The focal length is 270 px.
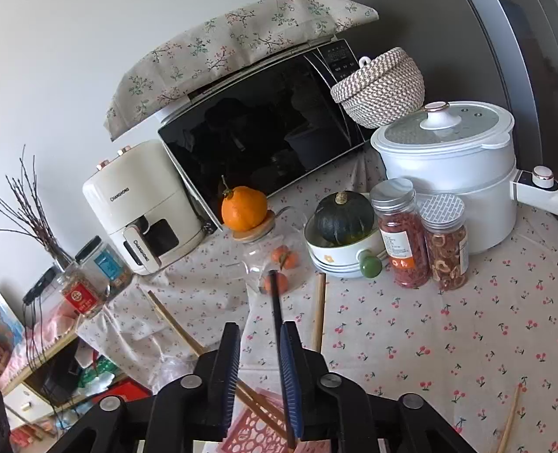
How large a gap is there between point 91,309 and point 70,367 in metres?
0.432

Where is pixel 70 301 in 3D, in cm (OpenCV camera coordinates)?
(-56.5, 18.3, 54.6)

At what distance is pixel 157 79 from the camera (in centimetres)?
40.3

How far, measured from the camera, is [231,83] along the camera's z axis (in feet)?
1.534

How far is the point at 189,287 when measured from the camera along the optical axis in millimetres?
614

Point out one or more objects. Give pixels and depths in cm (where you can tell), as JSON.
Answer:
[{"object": "black chopstick", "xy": [275, 304]}, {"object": "basket", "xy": [259, 440], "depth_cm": 19.4}, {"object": "white pot", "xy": [447, 169], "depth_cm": 27.2}]

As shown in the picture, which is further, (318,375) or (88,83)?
(88,83)

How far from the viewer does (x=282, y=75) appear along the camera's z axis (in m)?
0.484

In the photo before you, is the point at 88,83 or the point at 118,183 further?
the point at 88,83

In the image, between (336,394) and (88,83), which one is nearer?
(336,394)

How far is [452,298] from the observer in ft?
0.970

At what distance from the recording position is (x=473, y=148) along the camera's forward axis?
0.240m

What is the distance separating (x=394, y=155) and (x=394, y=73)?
15.5 cm

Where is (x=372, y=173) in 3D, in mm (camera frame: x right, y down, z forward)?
(232, -137, 638)

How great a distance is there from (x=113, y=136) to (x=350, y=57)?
19.77 inches

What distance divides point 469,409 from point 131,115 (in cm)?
62.6

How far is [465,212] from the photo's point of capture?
11.22 inches

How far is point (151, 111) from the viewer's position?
15.91 inches
